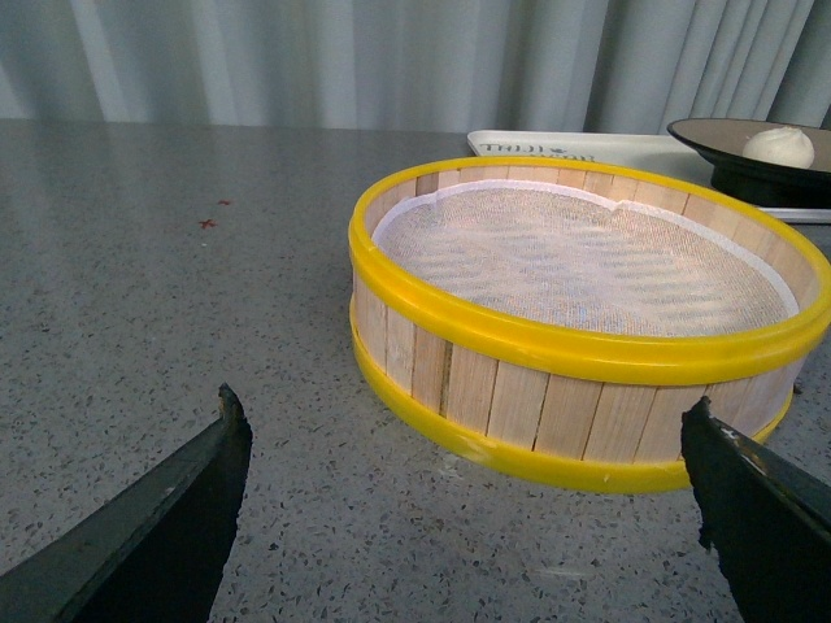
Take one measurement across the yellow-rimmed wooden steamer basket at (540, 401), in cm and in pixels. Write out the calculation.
True span ≈ 17.5 cm
Edges: (353, 292), (804, 357)
Span in pixels = √((804 - 353)² + (357 - 292)²) = 456 px
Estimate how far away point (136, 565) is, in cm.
6.5
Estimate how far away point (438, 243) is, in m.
0.311
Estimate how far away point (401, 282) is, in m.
0.196
